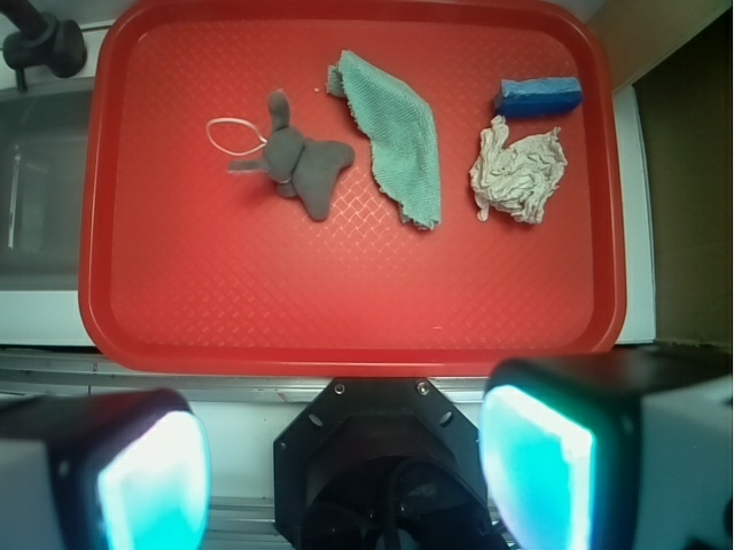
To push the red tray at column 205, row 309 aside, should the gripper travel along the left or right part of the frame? Left
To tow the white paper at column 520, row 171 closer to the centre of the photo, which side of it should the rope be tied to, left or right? Left
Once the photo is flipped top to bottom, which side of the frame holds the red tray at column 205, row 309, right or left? Left
